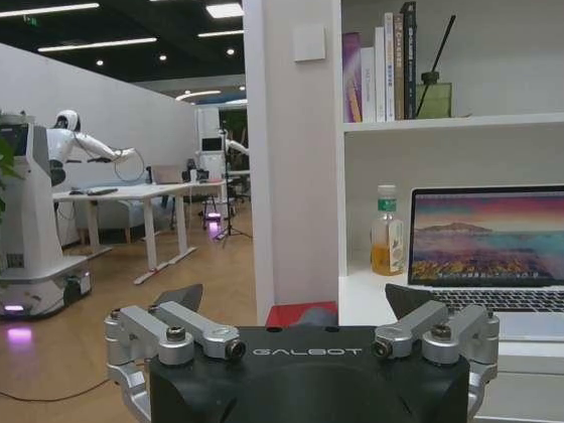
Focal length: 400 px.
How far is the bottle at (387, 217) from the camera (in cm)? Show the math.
True size ≈ 20.1 cm
Opposite edges: (387, 185), (387, 275)
Size in the image = 275 − 185 = 90 px
Depth = focal length × true size / size in the image = 400 × 20.1 / 90 = 89.3 cm
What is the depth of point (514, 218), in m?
0.718
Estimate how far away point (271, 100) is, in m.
1.122
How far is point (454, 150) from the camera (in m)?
1.056
